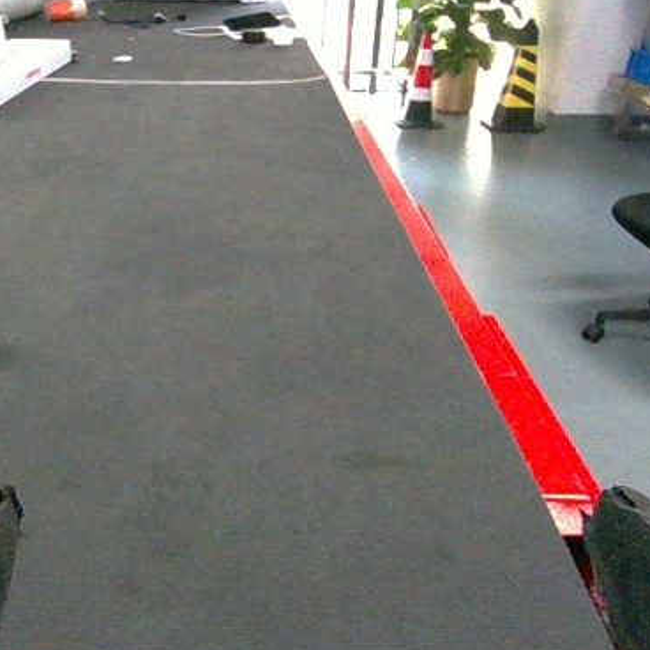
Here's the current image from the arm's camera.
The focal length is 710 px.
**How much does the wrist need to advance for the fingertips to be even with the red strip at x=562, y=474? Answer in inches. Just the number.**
10

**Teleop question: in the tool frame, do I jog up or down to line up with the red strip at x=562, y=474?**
down

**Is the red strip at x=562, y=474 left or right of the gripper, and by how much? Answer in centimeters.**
19 to the right

